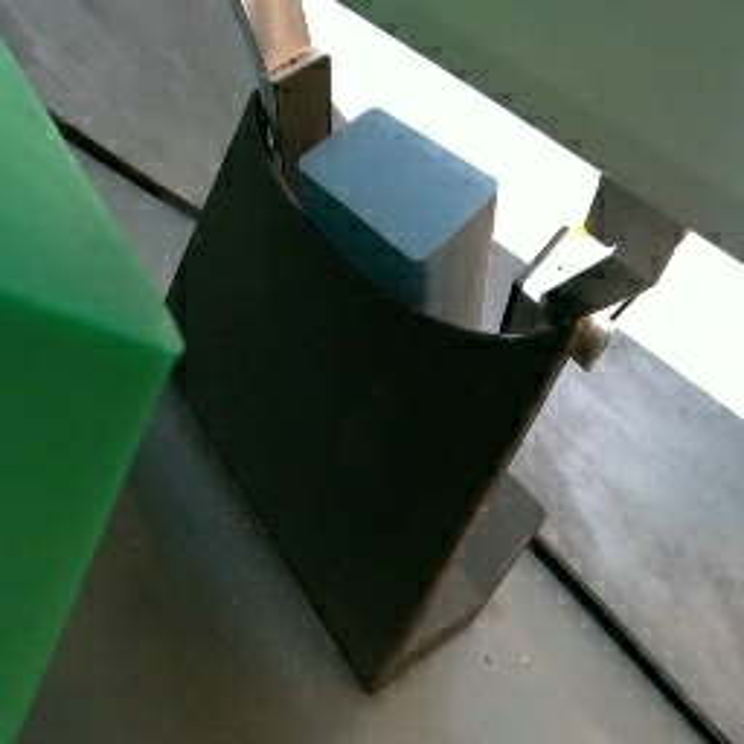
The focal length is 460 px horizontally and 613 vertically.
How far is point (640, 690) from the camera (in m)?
0.23
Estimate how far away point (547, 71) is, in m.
0.07
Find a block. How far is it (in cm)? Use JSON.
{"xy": [411, 216], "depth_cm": 11.0}
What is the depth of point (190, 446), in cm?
12.8
